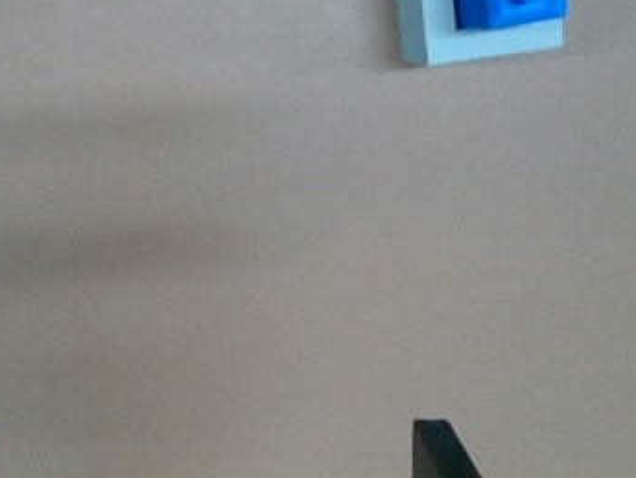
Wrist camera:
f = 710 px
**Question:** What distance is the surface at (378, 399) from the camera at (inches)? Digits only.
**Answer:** 24.1

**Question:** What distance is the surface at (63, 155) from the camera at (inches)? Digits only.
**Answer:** 21.1

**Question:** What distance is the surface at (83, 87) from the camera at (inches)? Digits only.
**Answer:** 20.6

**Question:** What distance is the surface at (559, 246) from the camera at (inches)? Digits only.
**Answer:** 23.3

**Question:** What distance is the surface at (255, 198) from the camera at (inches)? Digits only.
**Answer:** 22.0

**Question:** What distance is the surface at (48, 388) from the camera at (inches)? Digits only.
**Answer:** 23.0

